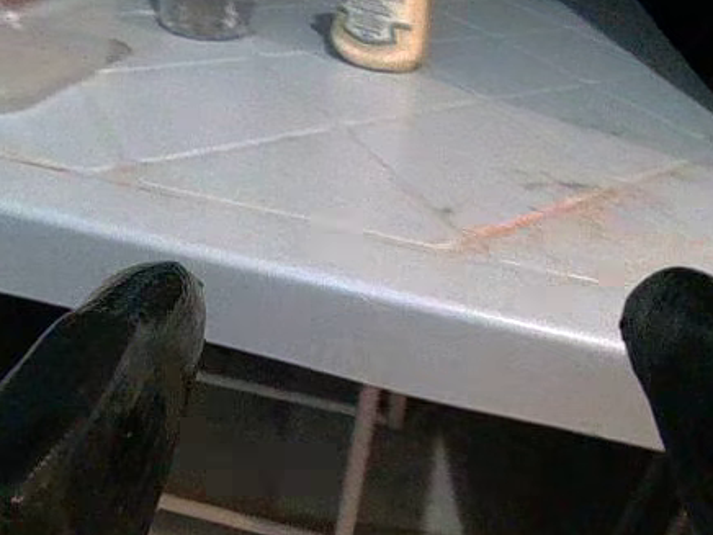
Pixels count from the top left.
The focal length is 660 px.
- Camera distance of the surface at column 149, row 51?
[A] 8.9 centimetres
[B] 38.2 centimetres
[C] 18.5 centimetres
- B
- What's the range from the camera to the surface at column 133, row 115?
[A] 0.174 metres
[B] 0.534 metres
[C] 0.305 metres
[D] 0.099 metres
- C
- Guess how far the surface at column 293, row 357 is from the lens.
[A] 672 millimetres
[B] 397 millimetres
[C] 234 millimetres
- C
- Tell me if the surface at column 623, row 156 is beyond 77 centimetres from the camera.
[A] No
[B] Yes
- A
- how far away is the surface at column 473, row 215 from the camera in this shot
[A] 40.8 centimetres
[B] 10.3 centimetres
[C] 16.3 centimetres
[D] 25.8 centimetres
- D
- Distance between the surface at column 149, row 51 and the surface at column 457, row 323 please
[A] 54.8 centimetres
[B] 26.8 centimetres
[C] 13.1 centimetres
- B
